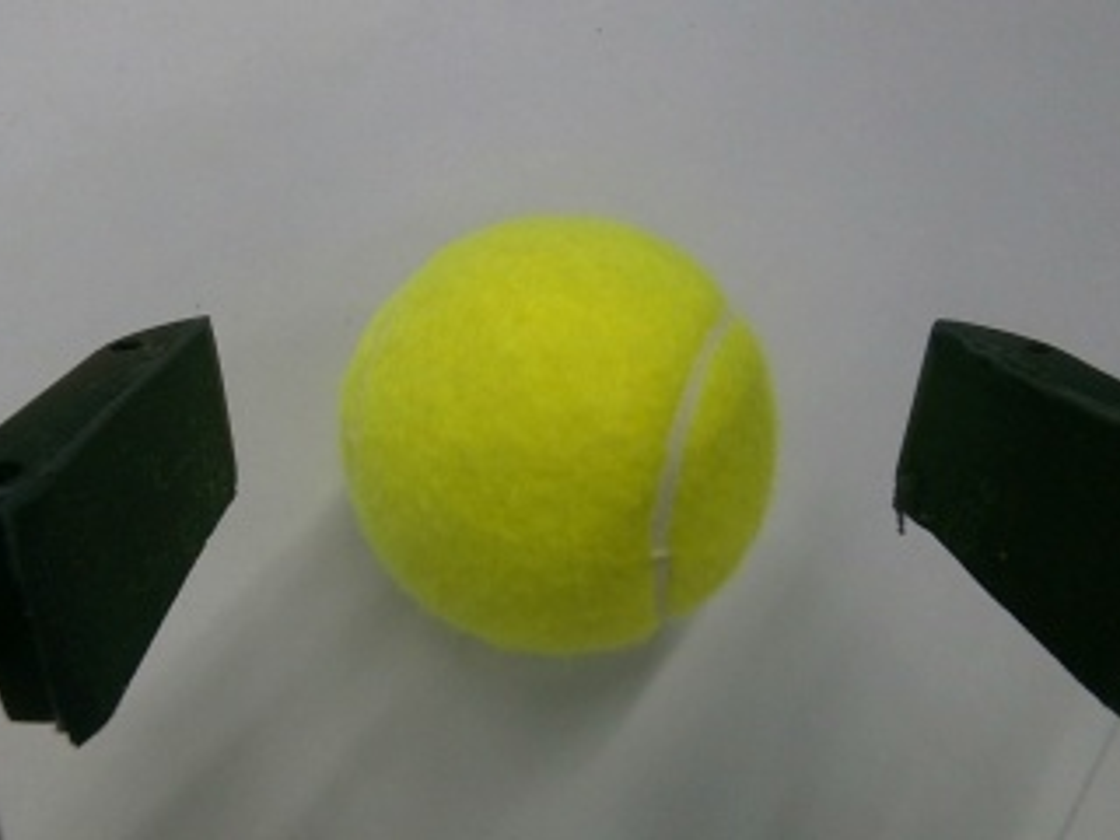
Prompt: Is the width of the ball seen at (558, 435) above 140 mm? Answer yes or no.
Response: No.

Prompt: Can you tell how far the ball seen at (558, 435) is from the camera? Report lengths in millimetres.
Response: 88

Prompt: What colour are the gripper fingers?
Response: Very dark green, nearly black

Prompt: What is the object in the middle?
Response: A tennis ball

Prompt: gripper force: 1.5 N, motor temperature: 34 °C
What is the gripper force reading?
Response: 1.5 N

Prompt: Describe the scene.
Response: A bright yellow-green tennis ball rests on a plain, light grey surface. Two dark gripper fingers reach in from the left and right edges, with the ball between them but not touching it.

